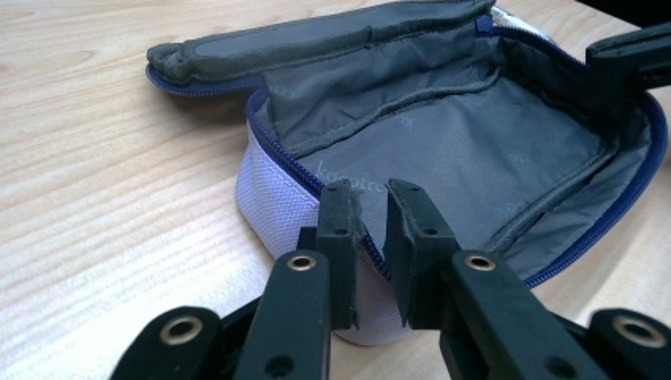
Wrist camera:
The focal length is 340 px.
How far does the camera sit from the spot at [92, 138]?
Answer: That's 6 in.
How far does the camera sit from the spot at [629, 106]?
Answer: That's 8 in.
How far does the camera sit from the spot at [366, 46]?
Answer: That's 8 in.
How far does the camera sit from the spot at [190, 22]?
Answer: That's 10 in.
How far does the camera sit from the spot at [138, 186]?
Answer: That's 6 in.
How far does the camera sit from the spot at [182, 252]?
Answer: That's 5 in.
